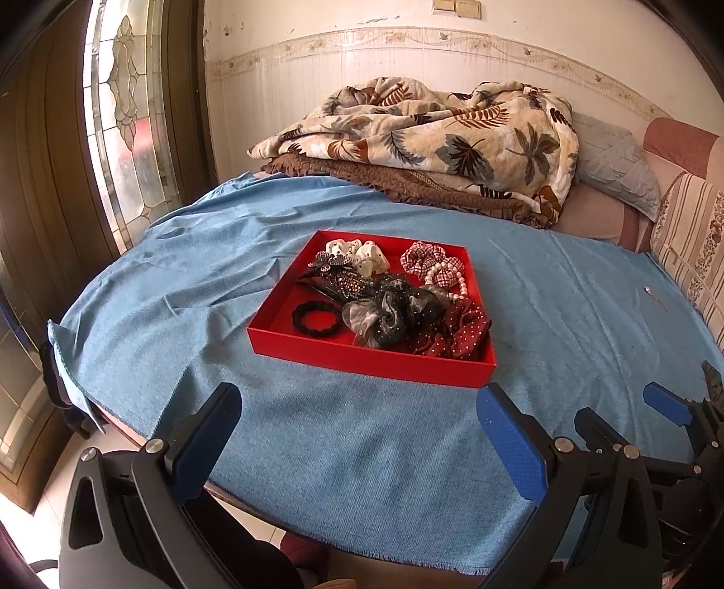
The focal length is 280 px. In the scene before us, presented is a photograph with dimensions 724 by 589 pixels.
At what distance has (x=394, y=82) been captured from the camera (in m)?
0.70

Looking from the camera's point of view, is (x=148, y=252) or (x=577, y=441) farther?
(x=148, y=252)

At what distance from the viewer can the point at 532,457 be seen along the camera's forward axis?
0.199 feet

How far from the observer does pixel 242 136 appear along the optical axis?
1.01m

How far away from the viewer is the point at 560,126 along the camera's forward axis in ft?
1.48

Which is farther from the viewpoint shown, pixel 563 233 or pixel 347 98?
pixel 347 98

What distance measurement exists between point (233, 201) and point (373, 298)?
561mm

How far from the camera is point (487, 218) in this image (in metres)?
0.60

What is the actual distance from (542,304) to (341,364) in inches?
12.31

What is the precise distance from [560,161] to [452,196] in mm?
312

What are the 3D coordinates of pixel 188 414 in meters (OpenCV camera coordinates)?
(-0.158, 0.102, 0.208)

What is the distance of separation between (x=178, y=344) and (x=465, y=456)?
1.051 feet

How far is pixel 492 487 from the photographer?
16.7 centimetres

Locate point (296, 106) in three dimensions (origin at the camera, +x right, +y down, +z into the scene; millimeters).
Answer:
(-253, -782, 881)

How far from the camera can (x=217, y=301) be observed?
335 millimetres

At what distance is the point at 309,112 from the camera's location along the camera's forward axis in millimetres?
887

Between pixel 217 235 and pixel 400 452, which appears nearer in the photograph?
pixel 400 452

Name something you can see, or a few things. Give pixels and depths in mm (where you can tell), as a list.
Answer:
- blue cloth (316, 453): 198 mm
- cream scrunchie (362, 253): 376 mm
- dark red dotted scrunchie (456, 331): 265 mm
- checked scrunchie (430, 262): 369 mm
- black hair tie (315, 316)
- red tray (362, 359): 245 mm
